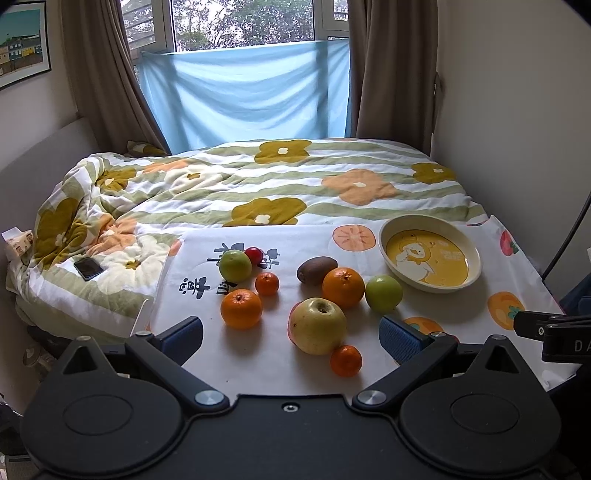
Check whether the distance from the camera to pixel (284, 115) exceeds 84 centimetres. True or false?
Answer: True.
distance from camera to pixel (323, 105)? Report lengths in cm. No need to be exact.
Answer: 153 centimetres.
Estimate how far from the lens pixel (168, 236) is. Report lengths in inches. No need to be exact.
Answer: 34 inches.
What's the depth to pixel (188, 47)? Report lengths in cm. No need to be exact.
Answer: 123 centimetres.
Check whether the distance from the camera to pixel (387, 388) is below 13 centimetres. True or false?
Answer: True.
